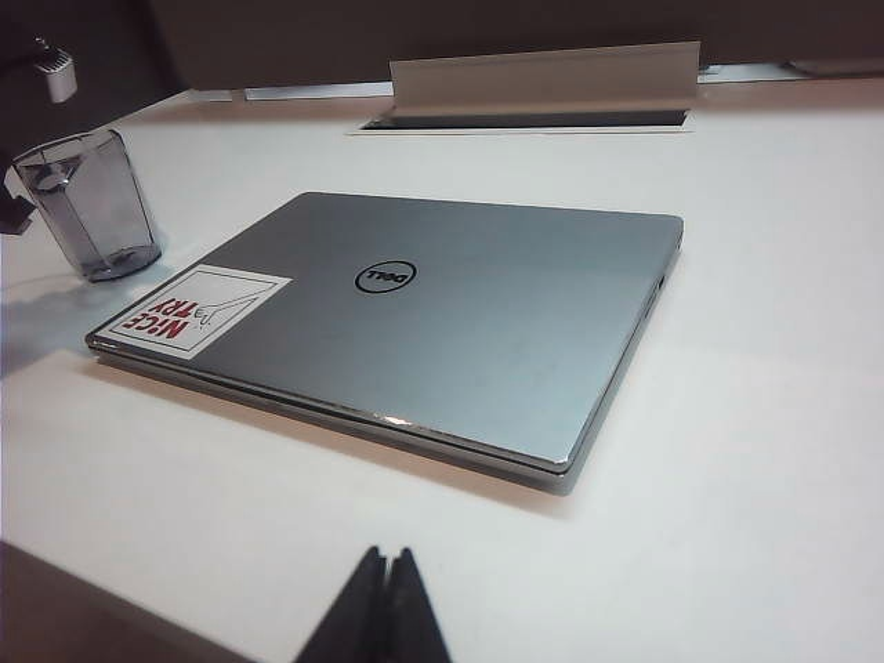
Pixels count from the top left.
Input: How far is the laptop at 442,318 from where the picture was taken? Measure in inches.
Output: 14 inches
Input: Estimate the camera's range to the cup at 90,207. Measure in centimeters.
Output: 49 centimeters
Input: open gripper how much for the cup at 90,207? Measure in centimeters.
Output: 8 centimeters
